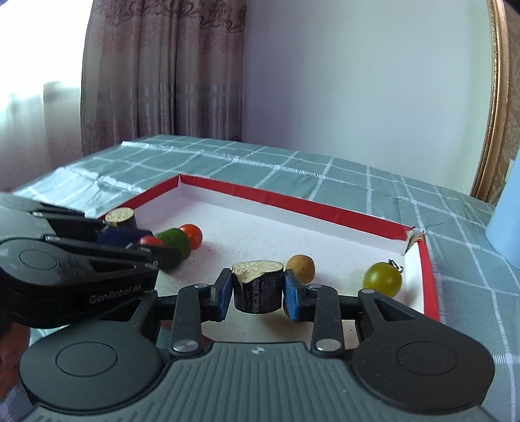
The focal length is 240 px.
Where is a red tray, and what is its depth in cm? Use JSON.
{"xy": [294, 201], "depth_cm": 27.7}
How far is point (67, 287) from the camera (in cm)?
6.5
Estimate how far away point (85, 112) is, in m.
0.656
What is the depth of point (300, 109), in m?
1.090
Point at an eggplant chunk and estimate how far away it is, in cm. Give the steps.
Position in the image: (258, 285)
Opposite edges: (257, 260), (257, 314)
Size in pixels = 314 - 260 = 54 px
True size: about 3.0 cm
Depth = focal length * true size / size in pixels = 240 * 3.0 / 54 = 13.3 cm
